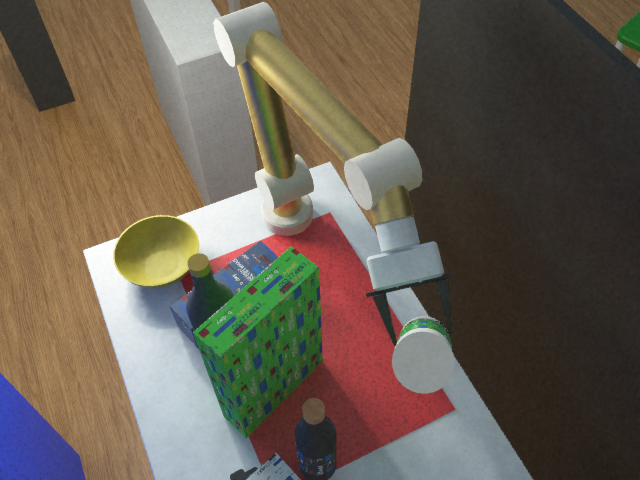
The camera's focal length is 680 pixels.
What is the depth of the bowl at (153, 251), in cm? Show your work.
Actual span ≈ 15.8 cm
Opposite edges: (113, 251), (198, 251)
Span in the image = 198 - 113 = 85 px
Distance from the camera = focal length · actual span / span in the image = 680 · 15.8 / 85 = 126.4 cm
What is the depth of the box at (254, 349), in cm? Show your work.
Actual span ≈ 22.4 cm
Opposite edges: (214, 390), (319, 285)
Span in the image = √((319 - 214)² + (390 - 285)²) = 148 px
Distance from the camera = focal length · actual span / span in the image = 680 · 22.4 / 148 = 102.9 cm
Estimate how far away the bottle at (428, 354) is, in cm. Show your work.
Actual span ≈ 7.2 cm
Opposite edges: (393, 354), (452, 354)
Span in the image = 452 - 393 = 59 px
Distance from the camera = focal length · actual span / span in the image = 680 · 7.2 / 59 = 83.0 cm
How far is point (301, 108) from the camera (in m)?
1.02
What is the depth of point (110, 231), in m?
2.49
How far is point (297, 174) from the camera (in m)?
1.25
